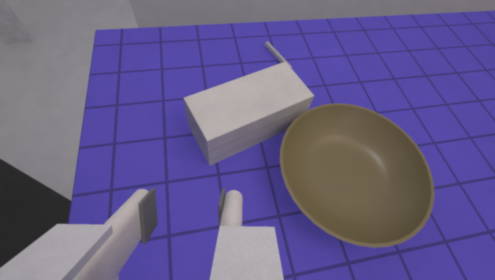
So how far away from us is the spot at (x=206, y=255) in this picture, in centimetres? About 22.7 centimetres
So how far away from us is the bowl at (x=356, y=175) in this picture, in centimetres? About 27.5 centimetres
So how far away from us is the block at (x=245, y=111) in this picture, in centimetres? About 24.4 centimetres
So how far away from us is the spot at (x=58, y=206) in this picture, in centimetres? About 79.3 centimetres
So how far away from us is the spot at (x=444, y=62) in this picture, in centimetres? About 38.5 centimetres
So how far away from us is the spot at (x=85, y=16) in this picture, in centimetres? About 162.7 centimetres
